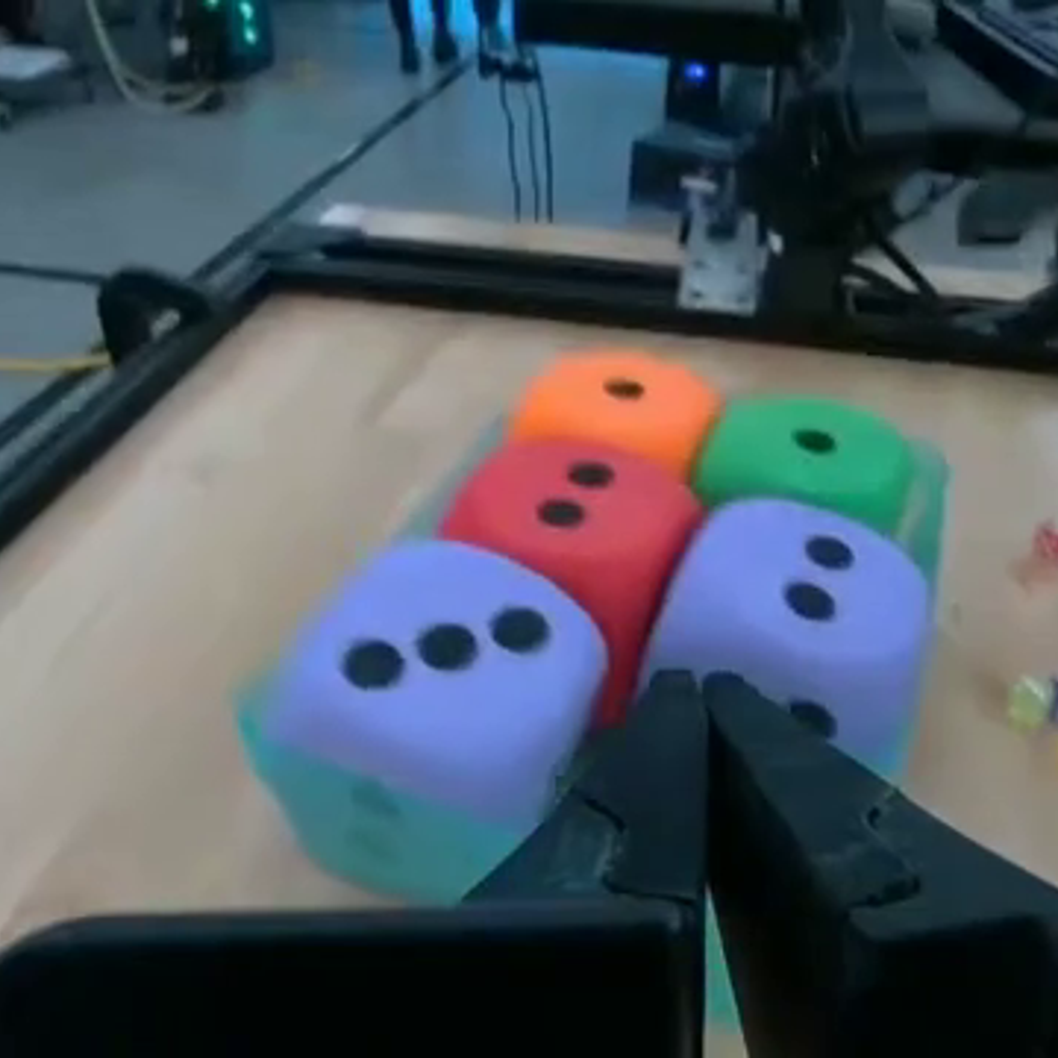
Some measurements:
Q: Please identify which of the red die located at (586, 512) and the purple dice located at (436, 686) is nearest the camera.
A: The purple dice.
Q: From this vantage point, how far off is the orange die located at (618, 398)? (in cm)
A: About 39.6 centimetres.
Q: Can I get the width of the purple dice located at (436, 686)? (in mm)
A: About 84 millimetres.
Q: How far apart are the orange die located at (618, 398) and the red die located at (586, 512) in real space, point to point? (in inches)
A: About 3.5 inches.
